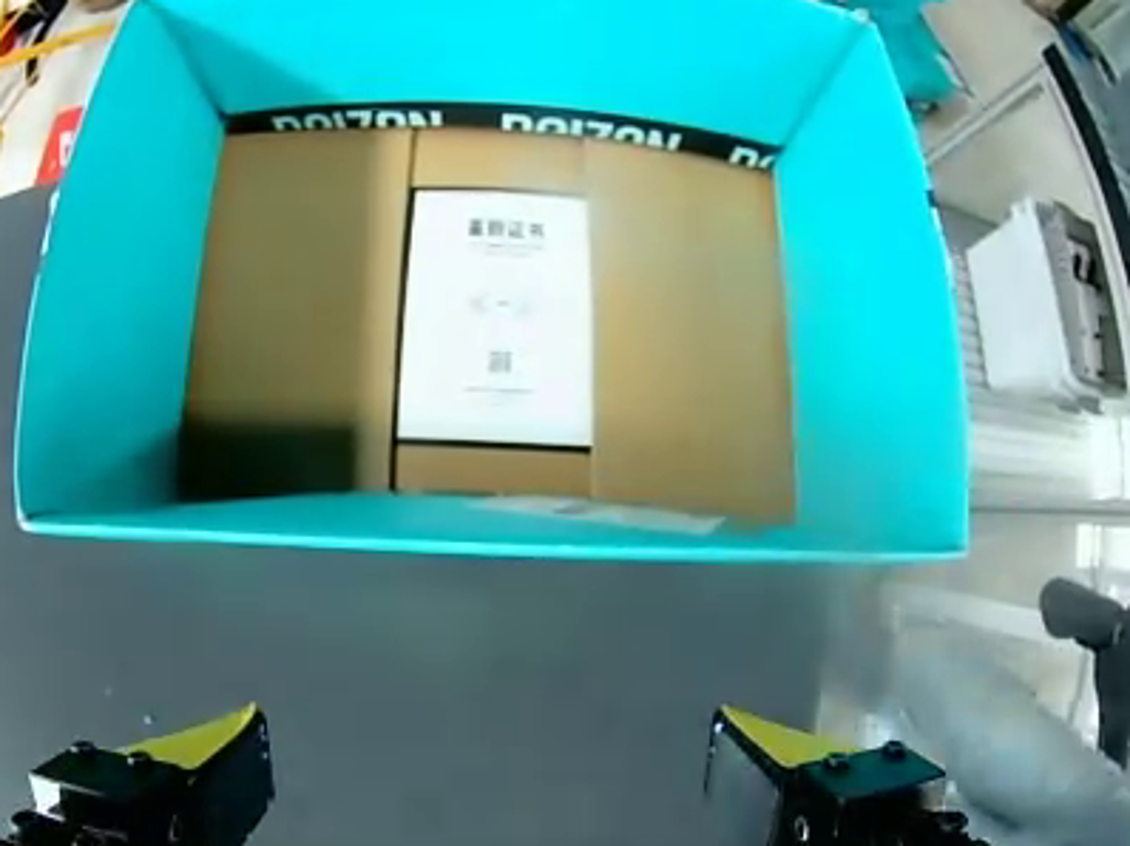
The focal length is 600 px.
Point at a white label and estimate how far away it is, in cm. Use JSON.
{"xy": [501, 308], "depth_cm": 34.4}
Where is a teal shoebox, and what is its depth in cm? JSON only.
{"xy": [120, 268], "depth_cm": 24.7}
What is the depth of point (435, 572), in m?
0.349
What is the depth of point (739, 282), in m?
0.341
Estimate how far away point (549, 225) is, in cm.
34.3
